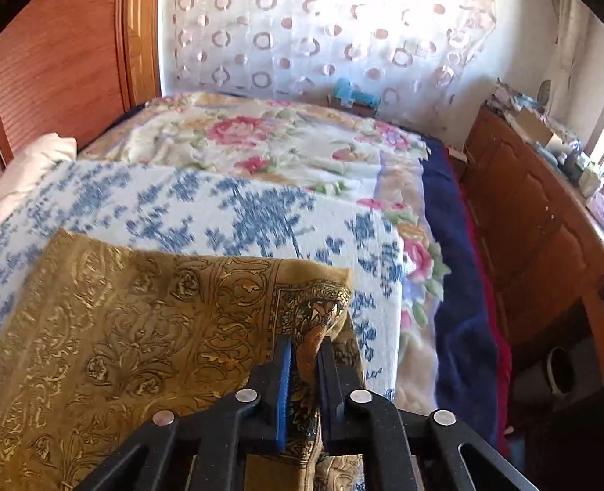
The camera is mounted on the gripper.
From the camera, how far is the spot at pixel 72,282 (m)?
Approx. 0.15 m.
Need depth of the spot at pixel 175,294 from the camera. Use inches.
Approx. 6 in.
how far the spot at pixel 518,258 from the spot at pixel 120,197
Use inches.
Approx. 55 in.
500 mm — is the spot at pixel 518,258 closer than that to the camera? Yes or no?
No.
